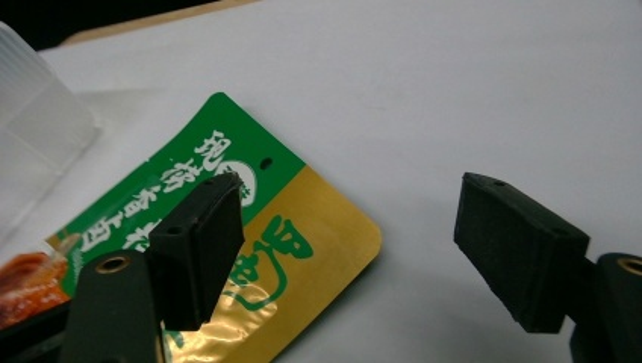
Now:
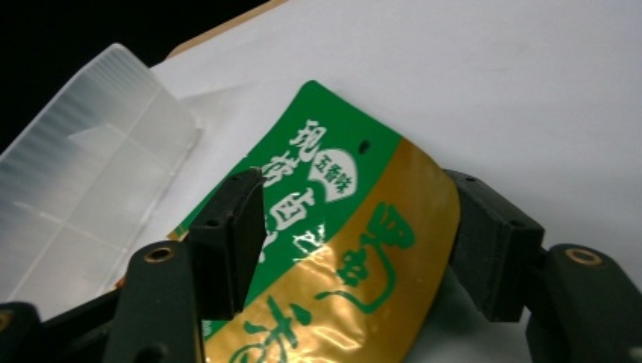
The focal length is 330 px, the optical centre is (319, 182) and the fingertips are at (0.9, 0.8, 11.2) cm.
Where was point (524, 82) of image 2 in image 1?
[397, 121]
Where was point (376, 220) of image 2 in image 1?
[271, 230]
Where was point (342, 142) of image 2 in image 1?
[245, 156]
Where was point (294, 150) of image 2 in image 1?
[198, 158]
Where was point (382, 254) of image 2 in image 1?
[274, 261]
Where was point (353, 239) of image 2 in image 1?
[246, 245]
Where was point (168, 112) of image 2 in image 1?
[61, 106]
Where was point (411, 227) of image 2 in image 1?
[307, 241]
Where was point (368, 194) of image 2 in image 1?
[265, 206]
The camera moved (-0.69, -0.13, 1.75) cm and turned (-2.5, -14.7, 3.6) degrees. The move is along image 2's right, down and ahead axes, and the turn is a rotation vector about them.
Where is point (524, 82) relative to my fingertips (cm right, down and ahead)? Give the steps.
In image 1: (397, 121)
Lens distortion: small, but the shift is too small to rely on once the turn is undone
Estimated depth ≈ 14.5 cm
Right of the camera = (x - centre x) × depth / focal length = (524 - 319) × 14.5 / 330 = 9.0 cm
Down from the camera = (y - centre y) × depth / focal length = (82 - 182) × 14.5 / 330 = -4.4 cm
Offset = (right, down, depth) - fingertips = (9.0, -4.4, 14.5) - (0.9, 0.8, 11.2) = (8.1, -5.2, 3.3) cm
Between the fingers? no
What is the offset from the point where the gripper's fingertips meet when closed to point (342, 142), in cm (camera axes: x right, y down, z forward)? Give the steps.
In image 1: (245, 156)
Lens distortion: small, but the shift is too small to rely on once the turn is undone
Estimated depth ≈ 17.0 cm
Right of the camera = (x - centre x) × depth / focal length = (342 - 319) × 17.0 / 330 = 1.2 cm
Down from the camera = (y - centre y) × depth / focal length = (142 - 182) × 17.0 / 330 = -2.1 cm
Offset = (right, down, depth) - fingertips = (1.2, -2.1, 17.0) - (0.9, 0.8, 11.2) = (0.3, -2.9, 5.8) cm
Between the fingers? no
